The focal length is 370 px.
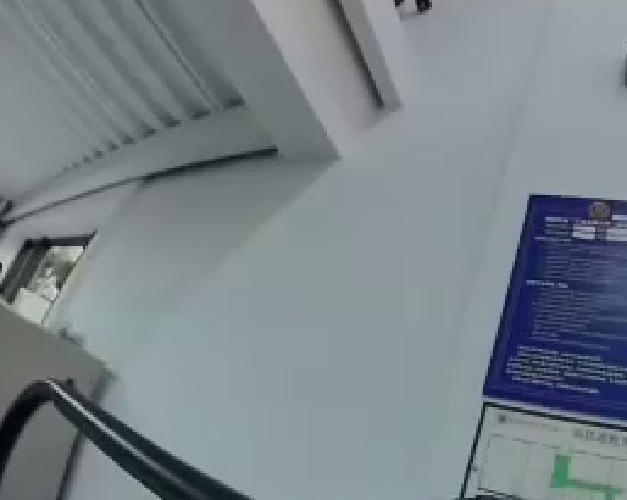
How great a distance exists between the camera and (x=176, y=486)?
0.184 metres

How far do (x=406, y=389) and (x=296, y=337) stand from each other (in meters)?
0.291

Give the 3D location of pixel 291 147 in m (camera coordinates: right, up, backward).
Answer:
(-0.077, 0.321, -1.241)

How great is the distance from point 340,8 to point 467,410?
116.0cm

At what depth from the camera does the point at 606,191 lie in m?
0.595

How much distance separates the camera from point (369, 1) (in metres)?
1.049

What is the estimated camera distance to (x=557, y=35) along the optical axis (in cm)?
110.3

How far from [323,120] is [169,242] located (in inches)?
27.67

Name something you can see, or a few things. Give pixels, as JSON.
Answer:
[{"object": "pole", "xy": [140, 462]}]

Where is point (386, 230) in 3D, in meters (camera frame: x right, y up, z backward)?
(0.164, 0.047, -0.861)

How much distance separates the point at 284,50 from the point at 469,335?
2.778 ft

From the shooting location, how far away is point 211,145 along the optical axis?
1.584 m

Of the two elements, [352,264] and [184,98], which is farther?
[184,98]

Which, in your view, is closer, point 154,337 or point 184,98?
point 154,337

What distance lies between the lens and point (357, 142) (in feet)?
3.872

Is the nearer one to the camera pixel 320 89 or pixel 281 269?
pixel 281 269

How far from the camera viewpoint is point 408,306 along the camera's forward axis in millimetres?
696

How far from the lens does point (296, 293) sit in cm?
88.9
